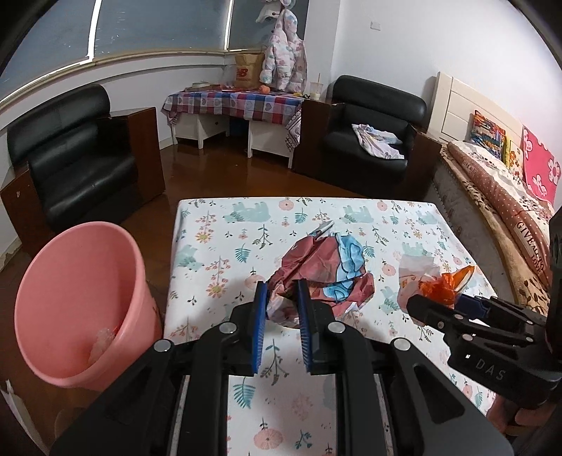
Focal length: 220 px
> i need the depth for the checked side table near (238, 101)
A rough figure will do. Reply in plain English.
From the viewpoint of this photo, the checked side table near (238, 101) is 135 centimeters away.
> i need the depth for pixel (255, 307)
A rough figure will do. Reply in plain English.
From the viewpoint of this photo, pixel (255, 307) is 10 centimeters away.
> i need the depth for the floral table near (217, 246)
A rough figure will do. Reply in plain English.
From the viewpoint of this photo, the floral table near (217, 246) is 27 centimeters away.
> i need the depth for pixel (266, 110)
A rough figure will do. Reply in plain English.
From the viewpoint of this photo, pixel (266, 110) is 133 centimeters away.
> i need the depth for pixel (158, 153)
A rough figure will do. Reply in plain English.
From the viewpoint of this photo, pixel (158, 153) is 99 centimeters away.
> i need the depth for pixel (131, 280)
A rough figure will do. Reply in plain English.
From the viewpoint of this photo, pixel (131, 280) is 26 centimeters away.
